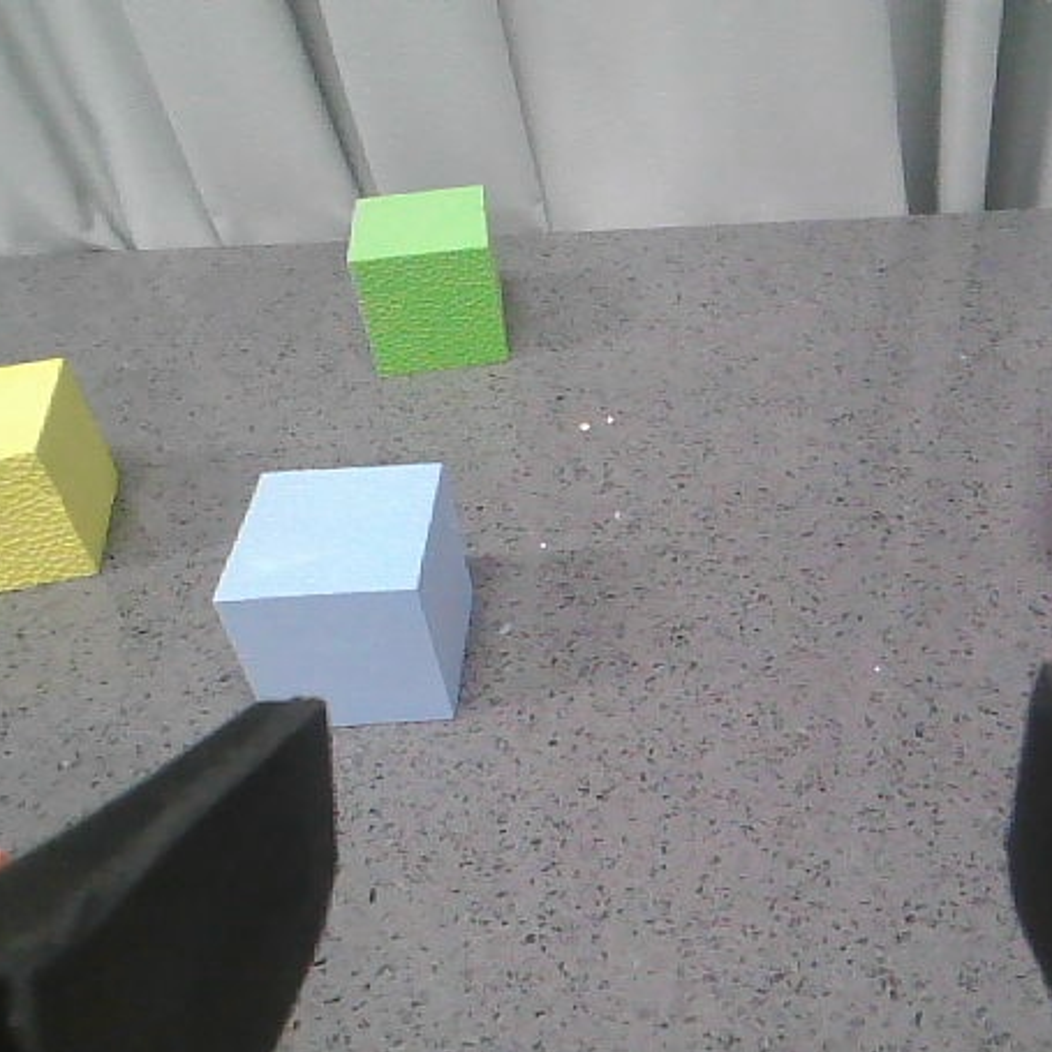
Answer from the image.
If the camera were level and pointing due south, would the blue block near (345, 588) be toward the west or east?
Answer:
East
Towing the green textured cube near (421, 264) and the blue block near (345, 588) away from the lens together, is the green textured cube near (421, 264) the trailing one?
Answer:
No
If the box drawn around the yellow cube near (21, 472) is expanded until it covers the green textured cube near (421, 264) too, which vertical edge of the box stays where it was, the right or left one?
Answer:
Left
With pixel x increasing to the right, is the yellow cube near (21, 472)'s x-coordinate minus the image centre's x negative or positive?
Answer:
Negative
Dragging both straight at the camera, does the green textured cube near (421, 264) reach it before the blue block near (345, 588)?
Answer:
No
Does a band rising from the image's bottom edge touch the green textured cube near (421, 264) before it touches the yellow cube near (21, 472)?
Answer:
No
